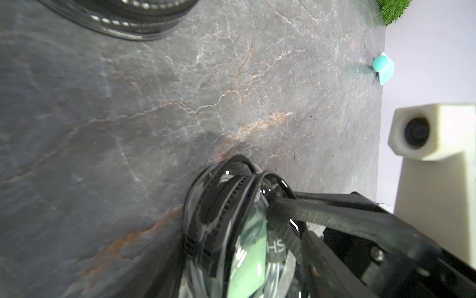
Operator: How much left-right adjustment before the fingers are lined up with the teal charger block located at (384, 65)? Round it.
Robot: 29 centimeters right
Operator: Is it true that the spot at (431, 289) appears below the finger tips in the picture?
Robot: Yes
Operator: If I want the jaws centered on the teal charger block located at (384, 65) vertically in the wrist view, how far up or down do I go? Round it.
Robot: 7 centimeters up
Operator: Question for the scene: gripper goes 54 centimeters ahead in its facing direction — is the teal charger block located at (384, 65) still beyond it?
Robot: No
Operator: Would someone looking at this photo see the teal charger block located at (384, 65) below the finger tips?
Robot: No
